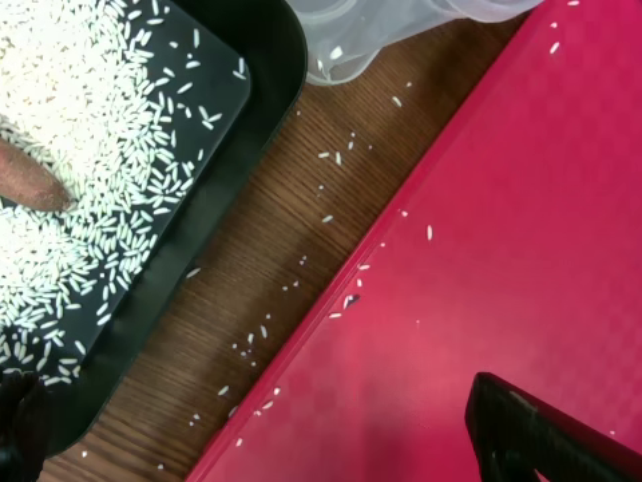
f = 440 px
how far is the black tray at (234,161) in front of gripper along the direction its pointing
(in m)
Around 0.10 m
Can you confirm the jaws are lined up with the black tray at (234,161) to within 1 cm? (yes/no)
No
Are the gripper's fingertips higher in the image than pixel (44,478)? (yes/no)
Yes
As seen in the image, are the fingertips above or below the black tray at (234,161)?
Below
